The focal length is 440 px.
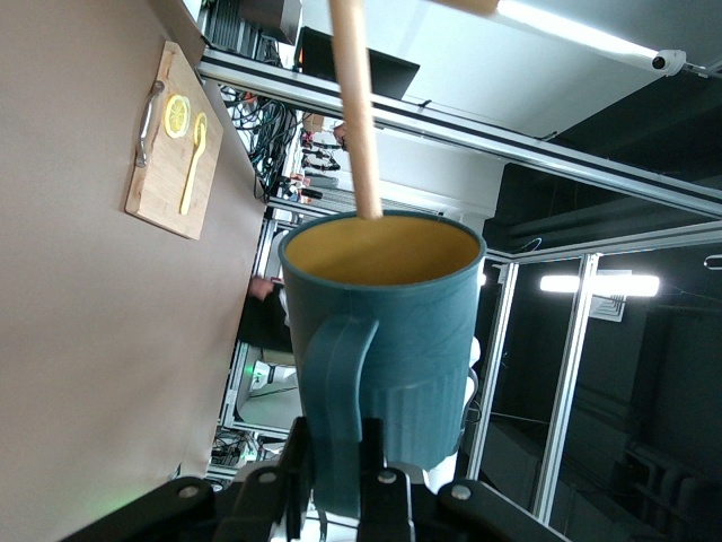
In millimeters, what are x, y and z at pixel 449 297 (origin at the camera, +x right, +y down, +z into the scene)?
(27, 7, 141)

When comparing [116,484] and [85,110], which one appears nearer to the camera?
[85,110]

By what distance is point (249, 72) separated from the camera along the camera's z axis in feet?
2.387

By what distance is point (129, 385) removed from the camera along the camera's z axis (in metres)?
0.731

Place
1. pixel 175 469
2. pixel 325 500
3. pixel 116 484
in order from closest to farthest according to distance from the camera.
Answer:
pixel 325 500, pixel 116 484, pixel 175 469

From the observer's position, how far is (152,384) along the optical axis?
33.91 inches

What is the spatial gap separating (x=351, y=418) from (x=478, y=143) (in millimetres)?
741

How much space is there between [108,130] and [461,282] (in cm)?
49.7

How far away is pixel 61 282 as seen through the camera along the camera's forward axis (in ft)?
1.503

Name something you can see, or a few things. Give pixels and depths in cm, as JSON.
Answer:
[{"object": "cutting board", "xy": [159, 182], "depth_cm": 62.1}, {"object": "thin wooden peg", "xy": [355, 113], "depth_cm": 14.1}, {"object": "cup", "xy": [389, 328], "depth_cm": 13.8}]

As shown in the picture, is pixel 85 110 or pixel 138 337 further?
pixel 138 337

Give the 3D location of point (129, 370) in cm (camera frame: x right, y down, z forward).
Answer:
(-38.7, 15.6, 71.4)

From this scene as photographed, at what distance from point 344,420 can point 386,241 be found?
0.100m

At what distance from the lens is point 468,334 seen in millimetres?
162

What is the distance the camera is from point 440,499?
4.24 inches

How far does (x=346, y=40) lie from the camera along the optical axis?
13.0 cm

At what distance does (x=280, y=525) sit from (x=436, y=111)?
2.460 ft

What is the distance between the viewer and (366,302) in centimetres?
13.5
